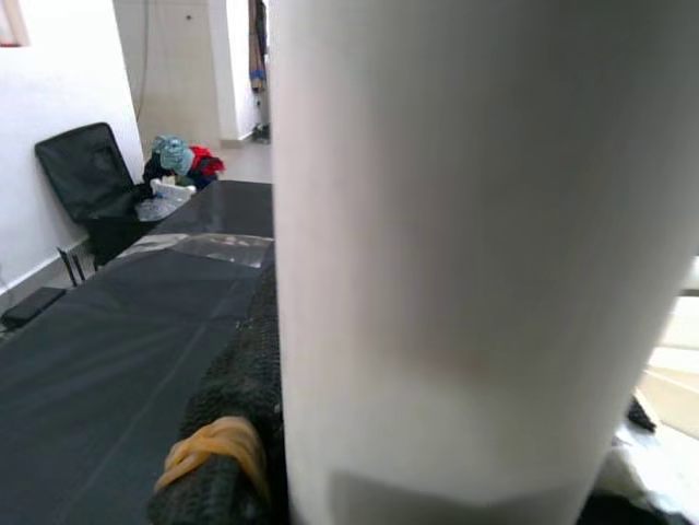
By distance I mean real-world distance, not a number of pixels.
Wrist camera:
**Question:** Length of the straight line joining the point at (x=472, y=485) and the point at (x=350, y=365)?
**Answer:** about 2.6 centimetres

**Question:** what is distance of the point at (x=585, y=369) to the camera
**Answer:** about 6.1 centimetres

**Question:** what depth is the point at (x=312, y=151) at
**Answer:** about 6.1 centimetres

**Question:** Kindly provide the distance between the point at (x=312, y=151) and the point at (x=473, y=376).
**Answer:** about 3.8 centimetres

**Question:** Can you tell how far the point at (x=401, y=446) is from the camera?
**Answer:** about 6.5 centimetres

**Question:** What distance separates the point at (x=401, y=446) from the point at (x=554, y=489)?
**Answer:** about 2.5 centimetres

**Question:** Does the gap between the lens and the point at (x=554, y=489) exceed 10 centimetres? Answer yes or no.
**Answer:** no

